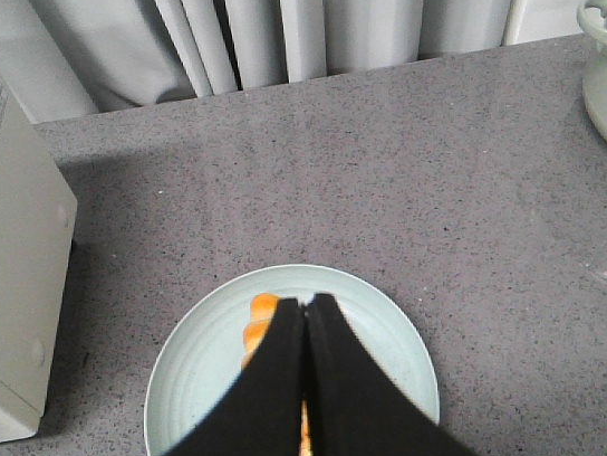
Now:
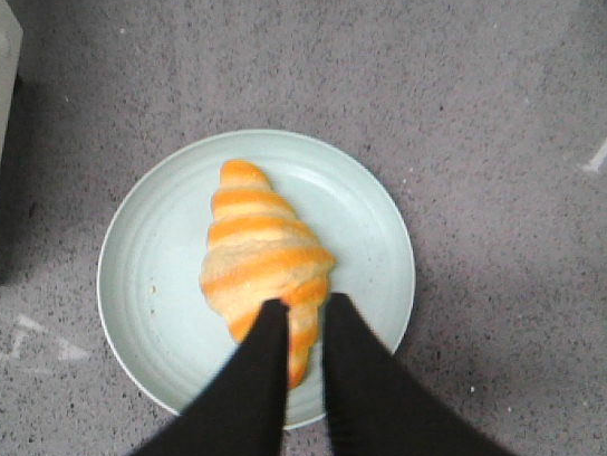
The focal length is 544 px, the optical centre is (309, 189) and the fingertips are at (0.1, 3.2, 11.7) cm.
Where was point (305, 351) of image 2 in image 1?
out of view
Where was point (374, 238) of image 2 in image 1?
[397, 358]
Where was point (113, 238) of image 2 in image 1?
[157, 379]
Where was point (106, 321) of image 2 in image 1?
out of view
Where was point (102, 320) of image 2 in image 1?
out of view
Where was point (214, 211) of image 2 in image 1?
[246, 345]
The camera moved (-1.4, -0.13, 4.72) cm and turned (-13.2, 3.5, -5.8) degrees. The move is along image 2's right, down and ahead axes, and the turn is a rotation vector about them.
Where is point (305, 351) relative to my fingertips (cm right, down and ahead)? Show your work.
Same point in image 1: out of view, so can't triangulate
Depth ~ 32.8 cm
Right of the camera = (x - centre x) * depth / focal length = (305 - 309) * 32.8 / 544 = -0.2 cm
Down from the camera = (y - centre y) * depth / focal length = (351 - 189) * 32.8 / 544 = 9.8 cm
Offset = (right, down, depth) - fingertips = (-0.2, 9.8, 32.8) - (0.1, 3.2, 11.7) = (-0.3, 6.6, 21.1) cm
Between the fingers? no
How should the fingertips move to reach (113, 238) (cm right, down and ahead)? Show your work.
Same point in image 1: (157, 379)
Lens distortion: small
Corrected for the turn = (157, 379) rotated by (13.2, -3.5, 5.8) degrees = (117, 232)
Parallax in y = 232 - 238 = -6 px, too small to triangulate
Depth ~ 35.4 cm
Right of the camera ~ -12.6 cm
Down from the camera ~ 3.2 cm
Offset = (right, down, depth) - fingertips = (-12.6, 3.2, 35.4) - (0.1, 3.2, 11.7) = (-12.7, 0.0, 23.7) cm
Between the fingers? no
